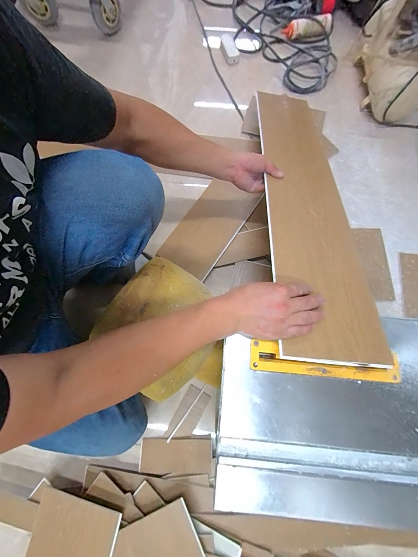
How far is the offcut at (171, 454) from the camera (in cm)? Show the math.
Opposite edges: (140, 458), (212, 457)
Physical size ≈ 18.0 cm
Size in pixels = sqrt((212 - 140)^2 + (458 - 457)^2) = 72 px
Focal length ≈ 220 px
Depth = focal length * physical size / size in pixels = 220 * 18.0 / 72 = 55.0 cm
